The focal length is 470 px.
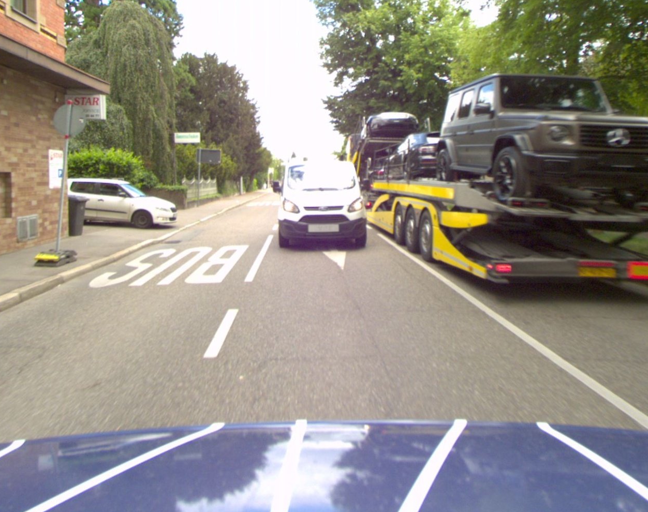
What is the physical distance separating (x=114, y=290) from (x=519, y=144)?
20.8ft

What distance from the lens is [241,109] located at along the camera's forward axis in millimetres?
39874

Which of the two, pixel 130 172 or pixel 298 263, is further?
pixel 130 172

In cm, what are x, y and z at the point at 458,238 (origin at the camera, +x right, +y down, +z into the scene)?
(197, -28, 709)

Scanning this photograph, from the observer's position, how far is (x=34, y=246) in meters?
10.1

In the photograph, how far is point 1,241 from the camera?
352 inches

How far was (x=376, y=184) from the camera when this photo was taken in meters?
13.8

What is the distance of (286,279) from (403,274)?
2.06 metres

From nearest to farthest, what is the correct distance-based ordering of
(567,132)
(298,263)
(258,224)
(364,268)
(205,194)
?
(567,132) → (364,268) → (298,263) → (258,224) → (205,194)

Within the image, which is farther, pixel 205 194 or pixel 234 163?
pixel 234 163

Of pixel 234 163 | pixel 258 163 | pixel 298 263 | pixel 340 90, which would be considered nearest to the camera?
pixel 298 263

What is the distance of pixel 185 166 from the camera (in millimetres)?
32358

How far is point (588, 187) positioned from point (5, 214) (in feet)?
32.7

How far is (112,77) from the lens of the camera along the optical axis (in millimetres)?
19700

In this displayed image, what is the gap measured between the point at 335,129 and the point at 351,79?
163 inches

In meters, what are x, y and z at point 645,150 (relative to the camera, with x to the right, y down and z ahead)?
(3.21, -1.06, 4.76)

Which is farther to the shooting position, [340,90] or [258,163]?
[258,163]

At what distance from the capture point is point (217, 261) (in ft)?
32.3

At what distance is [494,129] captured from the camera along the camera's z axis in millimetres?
6541

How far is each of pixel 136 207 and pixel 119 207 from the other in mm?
503

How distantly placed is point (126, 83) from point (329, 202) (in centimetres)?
1420

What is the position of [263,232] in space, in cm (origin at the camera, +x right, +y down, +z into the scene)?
(-193, -77, 1479)

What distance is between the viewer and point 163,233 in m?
14.5
